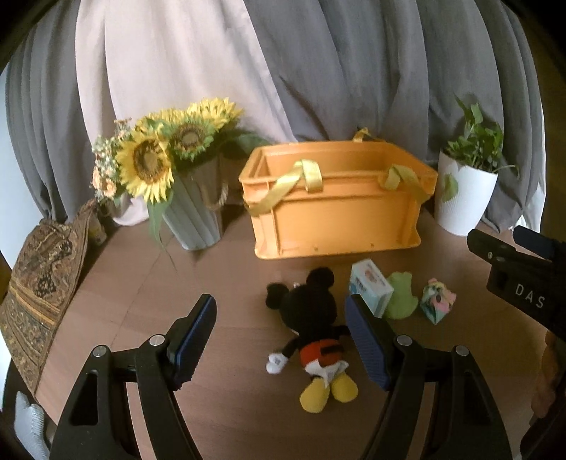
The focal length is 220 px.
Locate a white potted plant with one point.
[463, 187]
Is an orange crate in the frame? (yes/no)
yes
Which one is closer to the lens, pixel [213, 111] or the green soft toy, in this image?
green soft toy
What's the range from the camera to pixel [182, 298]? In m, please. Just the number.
0.305
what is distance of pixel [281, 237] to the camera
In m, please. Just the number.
0.335
